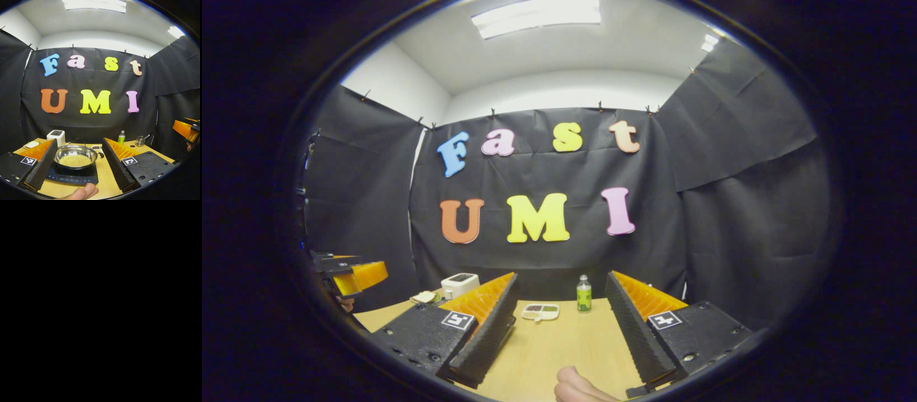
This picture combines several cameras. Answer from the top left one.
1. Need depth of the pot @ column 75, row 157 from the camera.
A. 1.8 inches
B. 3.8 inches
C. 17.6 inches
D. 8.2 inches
C
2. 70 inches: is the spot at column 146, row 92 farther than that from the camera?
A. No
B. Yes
A
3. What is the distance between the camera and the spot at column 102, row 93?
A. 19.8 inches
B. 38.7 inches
B
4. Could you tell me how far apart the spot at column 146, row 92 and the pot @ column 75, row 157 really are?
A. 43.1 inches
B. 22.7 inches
A
